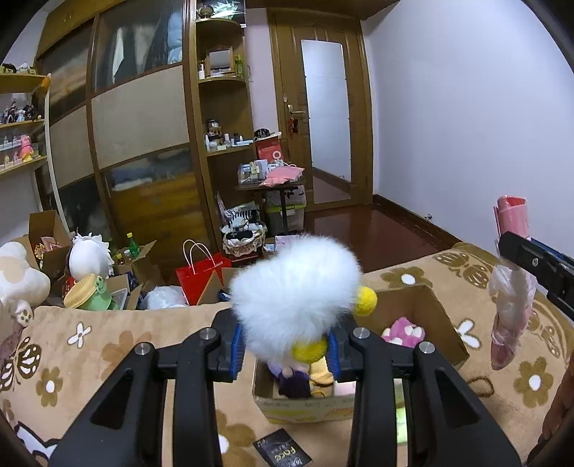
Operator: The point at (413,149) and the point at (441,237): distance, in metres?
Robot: Approximately 0.73 metres.
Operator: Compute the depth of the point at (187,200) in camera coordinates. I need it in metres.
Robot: Approximately 1.27 metres.
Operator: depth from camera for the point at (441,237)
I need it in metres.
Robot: Approximately 1.37 metres.
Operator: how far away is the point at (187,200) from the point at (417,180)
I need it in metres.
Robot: Approximately 1.72 metres.
